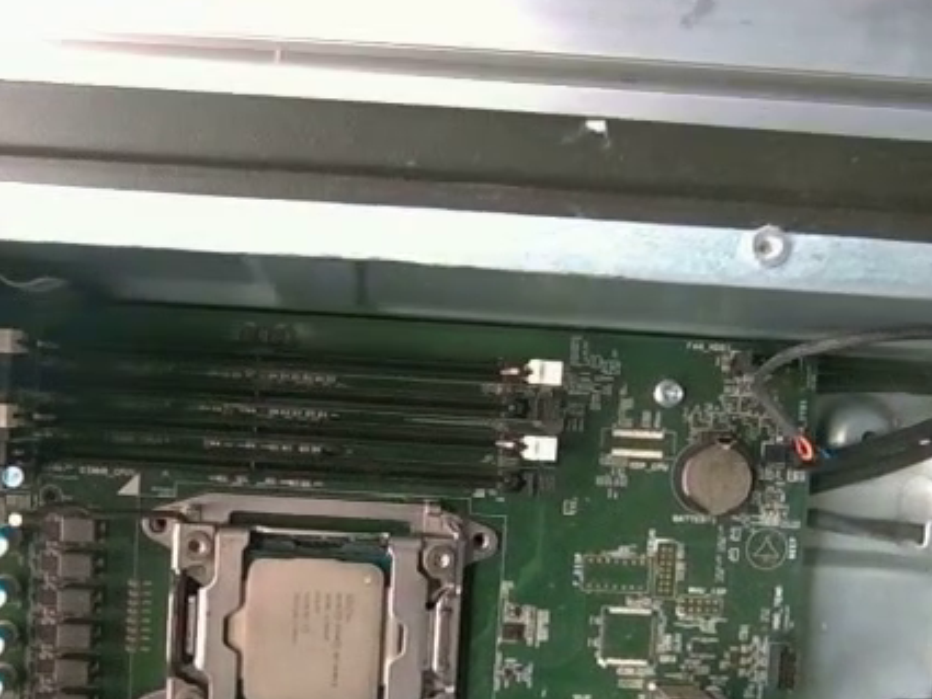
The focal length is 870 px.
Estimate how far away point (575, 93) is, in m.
0.279
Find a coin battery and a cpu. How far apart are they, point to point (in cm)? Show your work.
Coin battery: at (713, 474), depth ≈ 25.2 cm
Cpu: at (308, 634), depth ≈ 25.0 cm
Difference across the image ≈ 12.7 cm
Depth difference = 25.2 - 25.0 = 0.2 cm
Distance = sqrt(difference across the image^2 + depth difference^2) = sqrt(12.7^2 + 0.2^2) = 12.7 cm
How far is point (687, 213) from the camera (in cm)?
10.5
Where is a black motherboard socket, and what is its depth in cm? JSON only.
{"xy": [187, 643], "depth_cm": 25.3}
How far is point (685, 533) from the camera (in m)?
0.259
